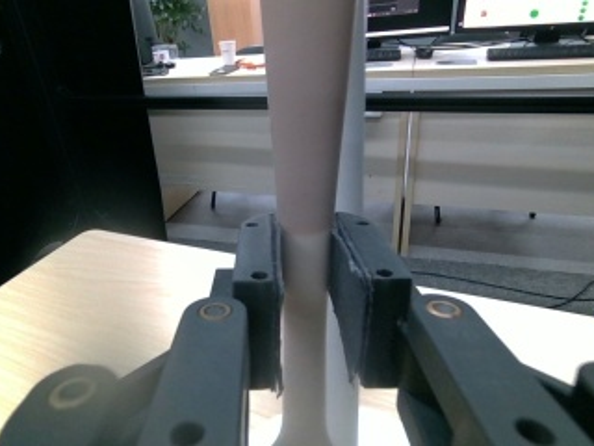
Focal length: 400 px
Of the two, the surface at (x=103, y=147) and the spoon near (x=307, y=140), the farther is the surface at (x=103, y=147).
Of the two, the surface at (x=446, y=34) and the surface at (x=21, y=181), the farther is the surface at (x=446, y=34).
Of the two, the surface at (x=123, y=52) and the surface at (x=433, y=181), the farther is the surface at (x=433, y=181).
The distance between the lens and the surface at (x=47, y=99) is 130 cm.
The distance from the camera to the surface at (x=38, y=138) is 138 cm.
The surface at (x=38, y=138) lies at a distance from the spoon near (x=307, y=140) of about 163 cm.
